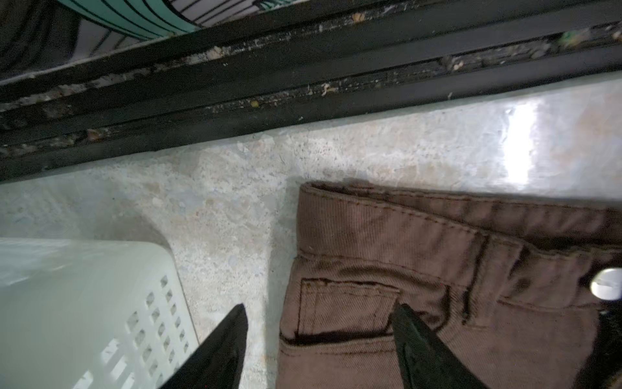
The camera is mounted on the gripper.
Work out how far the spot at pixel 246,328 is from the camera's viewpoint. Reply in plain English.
In camera coordinates, the spot at pixel 246,328 has a depth of 9 centimeters.
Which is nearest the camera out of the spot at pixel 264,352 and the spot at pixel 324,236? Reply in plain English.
Comparing how far the spot at pixel 264,352 and the spot at pixel 324,236 are from the camera, the nearer is the spot at pixel 324,236.
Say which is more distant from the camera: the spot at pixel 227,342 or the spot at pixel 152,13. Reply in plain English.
Out of the spot at pixel 227,342 and the spot at pixel 152,13, the one further from the camera is the spot at pixel 152,13.
